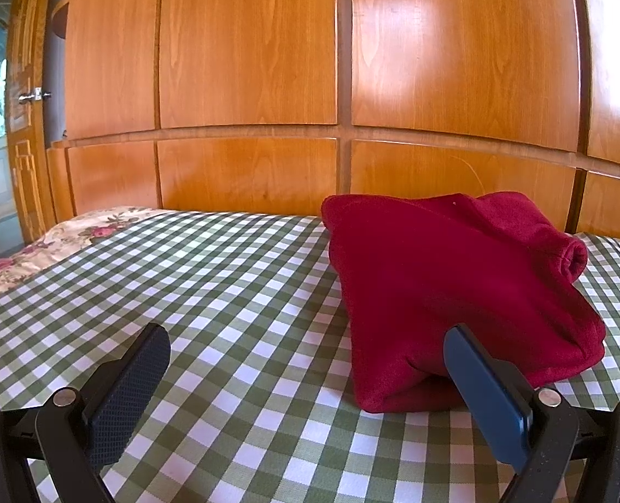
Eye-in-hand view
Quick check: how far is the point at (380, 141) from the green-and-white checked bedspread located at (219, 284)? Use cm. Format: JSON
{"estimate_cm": 31.0}
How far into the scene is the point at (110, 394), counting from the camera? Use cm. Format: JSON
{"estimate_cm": 6.9}
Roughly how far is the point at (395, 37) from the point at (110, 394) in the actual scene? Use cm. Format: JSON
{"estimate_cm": 50.8}
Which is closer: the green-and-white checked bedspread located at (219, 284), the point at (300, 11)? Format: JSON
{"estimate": "green-and-white checked bedspread located at (219, 284)"}
